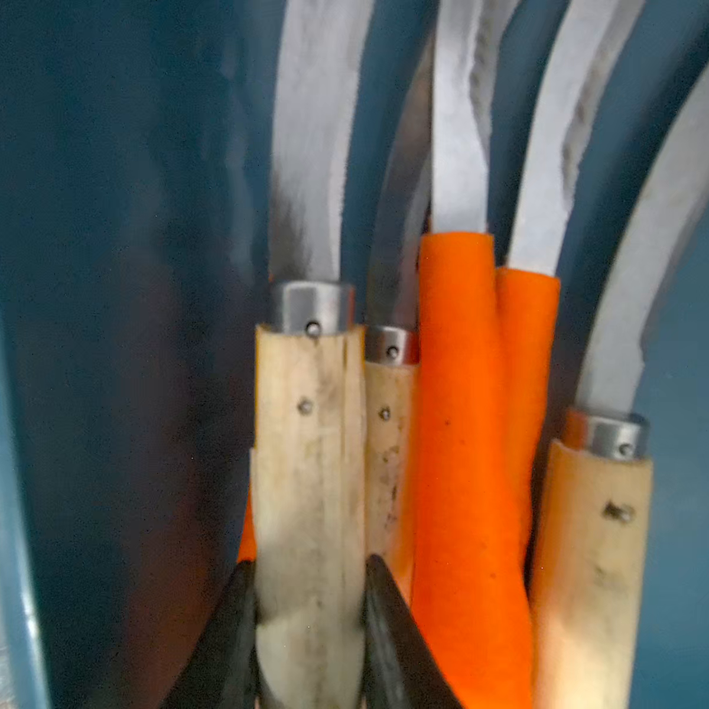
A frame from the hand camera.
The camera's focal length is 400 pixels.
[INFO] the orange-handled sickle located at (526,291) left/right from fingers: 0.050 meters to the right.
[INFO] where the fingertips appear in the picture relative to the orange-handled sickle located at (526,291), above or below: Below.
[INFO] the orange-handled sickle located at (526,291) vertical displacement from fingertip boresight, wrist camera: 0.059 meters up.
